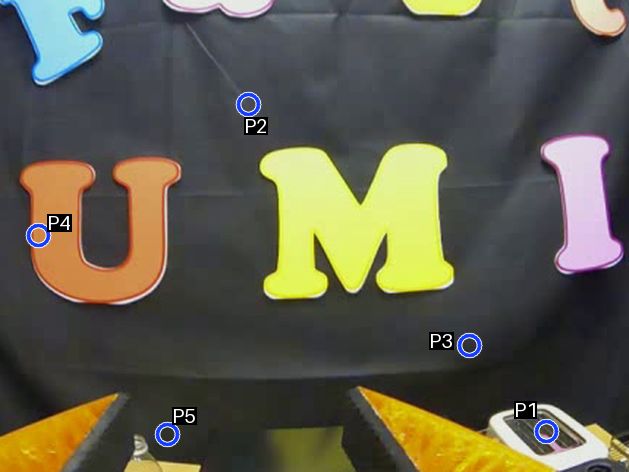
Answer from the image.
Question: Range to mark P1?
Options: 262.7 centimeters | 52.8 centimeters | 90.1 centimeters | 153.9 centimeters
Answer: 52.8 centimeters

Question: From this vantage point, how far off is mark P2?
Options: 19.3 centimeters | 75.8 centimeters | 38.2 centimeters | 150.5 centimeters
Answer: 75.8 centimeters

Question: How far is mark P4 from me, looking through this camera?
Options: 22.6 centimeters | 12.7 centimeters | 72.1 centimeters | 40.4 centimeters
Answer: 72.1 centimeters

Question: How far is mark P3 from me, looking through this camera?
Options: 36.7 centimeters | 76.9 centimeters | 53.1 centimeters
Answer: 76.9 centimeters

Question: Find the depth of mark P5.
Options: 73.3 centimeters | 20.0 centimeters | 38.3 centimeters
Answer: 73.3 centimeters

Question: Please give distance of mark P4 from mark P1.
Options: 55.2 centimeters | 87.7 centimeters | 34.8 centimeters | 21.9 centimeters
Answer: 87.7 centimeters

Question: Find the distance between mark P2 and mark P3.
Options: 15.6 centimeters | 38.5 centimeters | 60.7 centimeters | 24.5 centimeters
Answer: 60.7 centimeters

